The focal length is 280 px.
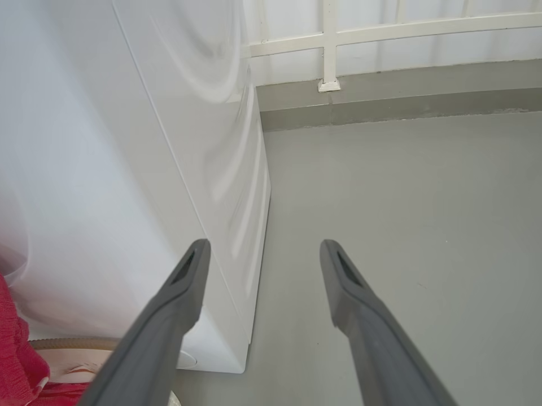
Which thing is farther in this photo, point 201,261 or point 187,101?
point 187,101

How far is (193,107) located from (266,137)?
2.350 ft

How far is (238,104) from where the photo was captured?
40.9cm

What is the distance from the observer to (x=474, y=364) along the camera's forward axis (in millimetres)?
384

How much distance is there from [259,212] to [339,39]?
691 mm

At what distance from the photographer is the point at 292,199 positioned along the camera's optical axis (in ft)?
2.270

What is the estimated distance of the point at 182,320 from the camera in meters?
0.074

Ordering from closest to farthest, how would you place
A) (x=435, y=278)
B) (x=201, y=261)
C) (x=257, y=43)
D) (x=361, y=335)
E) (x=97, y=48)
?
(x=361, y=335) → (x=201, y=261) → (x=97, y=48) → (x=435, y=278) → (x=257, y=43)

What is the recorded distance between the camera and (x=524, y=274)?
0.471 meters

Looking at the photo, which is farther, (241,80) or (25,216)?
(241,80)

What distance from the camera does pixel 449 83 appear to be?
914 millimetres

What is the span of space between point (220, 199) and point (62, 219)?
0.510ft

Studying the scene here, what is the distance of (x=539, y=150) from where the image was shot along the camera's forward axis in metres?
0.699

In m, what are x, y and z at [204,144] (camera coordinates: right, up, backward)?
(-0.065, 0.058, -0.266)

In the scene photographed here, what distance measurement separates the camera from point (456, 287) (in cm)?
47.1

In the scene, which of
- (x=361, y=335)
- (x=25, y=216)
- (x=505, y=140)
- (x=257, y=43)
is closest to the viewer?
(x=361, y=335)

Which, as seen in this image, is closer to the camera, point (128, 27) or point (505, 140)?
point (128, 27)

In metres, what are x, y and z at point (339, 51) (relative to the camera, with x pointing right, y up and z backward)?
(0.255, 0.567, -1.026)

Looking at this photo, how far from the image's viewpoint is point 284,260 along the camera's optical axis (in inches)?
21.96

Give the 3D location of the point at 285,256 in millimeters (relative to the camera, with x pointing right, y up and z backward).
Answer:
(31, -110, -564)

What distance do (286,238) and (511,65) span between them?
1.037 m

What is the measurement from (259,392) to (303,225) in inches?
13.15

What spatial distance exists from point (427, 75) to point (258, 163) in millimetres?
822
